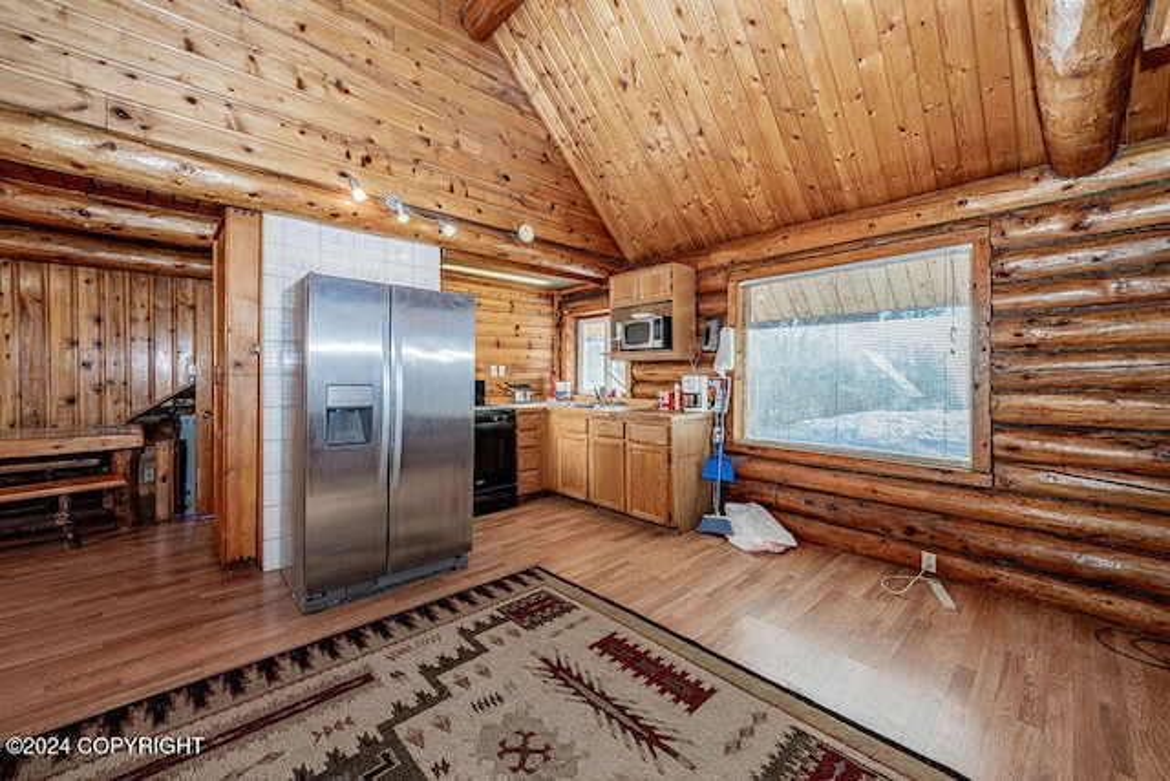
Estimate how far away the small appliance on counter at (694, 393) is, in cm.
447.7
